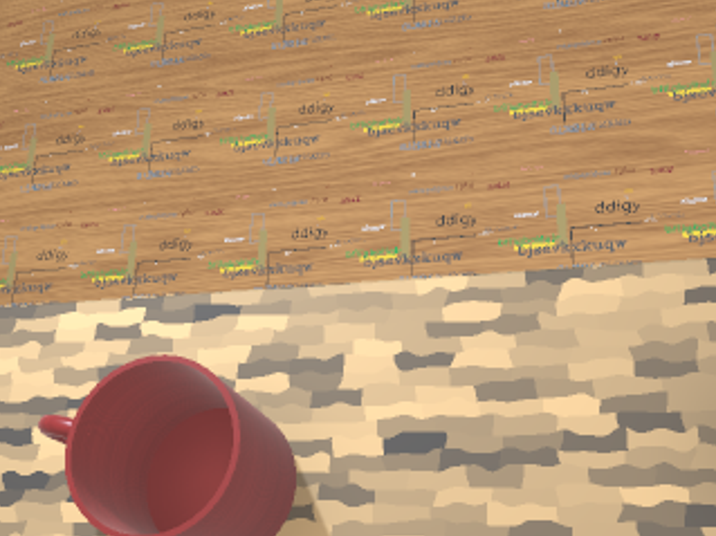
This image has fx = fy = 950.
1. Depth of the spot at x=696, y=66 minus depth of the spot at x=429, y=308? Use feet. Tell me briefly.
It's 2.8 ft farther away.
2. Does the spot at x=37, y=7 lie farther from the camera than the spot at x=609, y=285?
Yep
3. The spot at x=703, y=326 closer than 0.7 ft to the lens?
Nope
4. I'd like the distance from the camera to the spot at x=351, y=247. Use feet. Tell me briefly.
4.5 ft or so.
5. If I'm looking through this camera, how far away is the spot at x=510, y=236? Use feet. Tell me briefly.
I'd say 4.3 ft.
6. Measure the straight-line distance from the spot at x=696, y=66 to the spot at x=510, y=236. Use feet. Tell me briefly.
My estimate is 1.1 ft.
